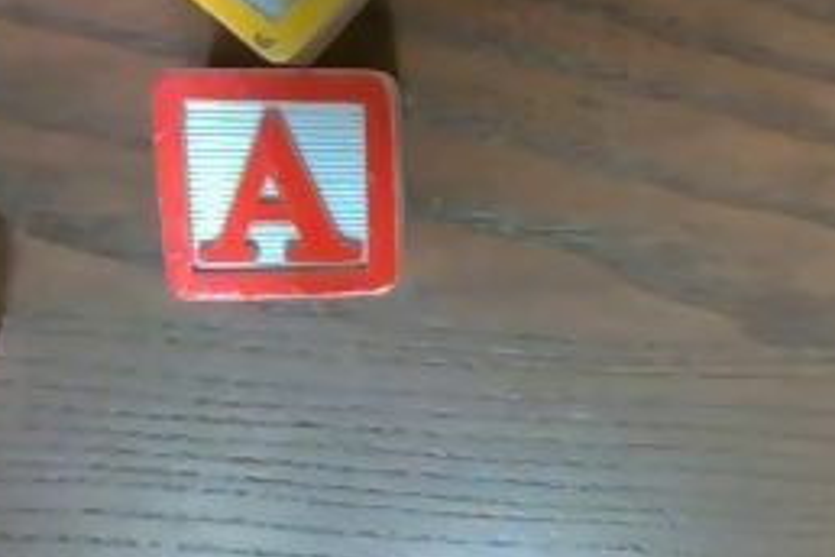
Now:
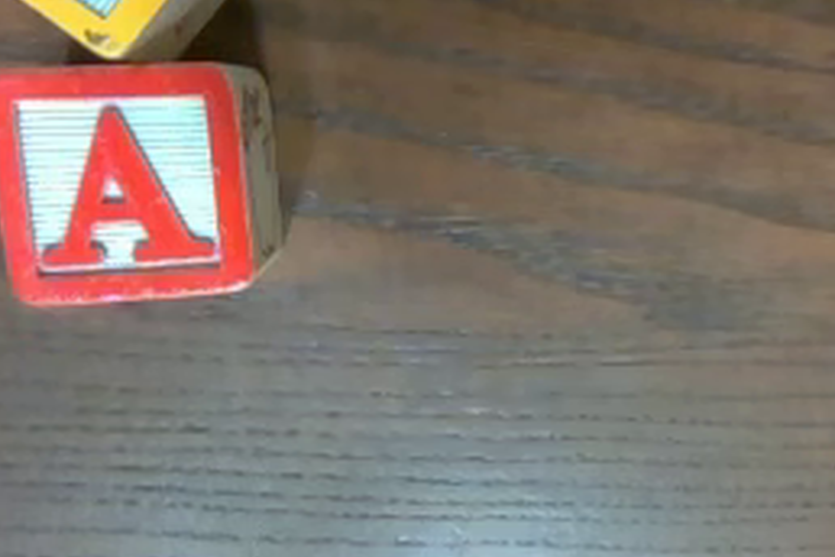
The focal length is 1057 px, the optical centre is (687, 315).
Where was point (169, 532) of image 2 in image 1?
[276, 523]
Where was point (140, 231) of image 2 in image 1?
[294, 232]
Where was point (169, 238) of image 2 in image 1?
[321, 239]
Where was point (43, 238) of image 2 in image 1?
[200, 234]
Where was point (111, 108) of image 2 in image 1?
[274, 111]
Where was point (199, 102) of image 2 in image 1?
[358, 108]
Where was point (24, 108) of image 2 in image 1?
[191, 108]
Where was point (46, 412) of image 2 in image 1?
[166, 401]
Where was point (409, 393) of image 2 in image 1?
[515, 396]
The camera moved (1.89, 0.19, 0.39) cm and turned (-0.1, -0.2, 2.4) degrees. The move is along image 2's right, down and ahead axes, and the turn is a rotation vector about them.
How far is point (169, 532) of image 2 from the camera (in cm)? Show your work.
In image 1: (276, 523)
Lens distortion: small
Without the rotation = (276, 523) rotated by (0.1, 0.2, -2.4) degrees = (289, 538)
Parallax in x = 289 - 169 = 120 px
Pixels from centre = 289 - 687 = -398 px
Depth = (focal length * move right - pixels from centre * move ahead) / parallax = (1057 * 1.89 - (-398) * 0.39) / 120 = (1997.73 - (-155.22)) / 120 = 2152.95 / 120 = 17.9 cm
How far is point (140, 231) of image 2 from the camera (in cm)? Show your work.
In image 1: (294, 232)
Lens distortion: small
Without the rotation = (294, 232) rotated by (0.1, 0.2, -2.4) degrees = (295, 247)
Parallax in x = 295 - 140 = 155 px
Pixels from centre = 295 - 687 = -392 px
Depth = (focal length * move right - pixels from centre * move ahead) / parallax = (1057 * 1.89 - (-392) * 0.39) / 155 = (1997.73 - (-152.88)) / 155 = 2150.61 / 155 = 13.9 cm
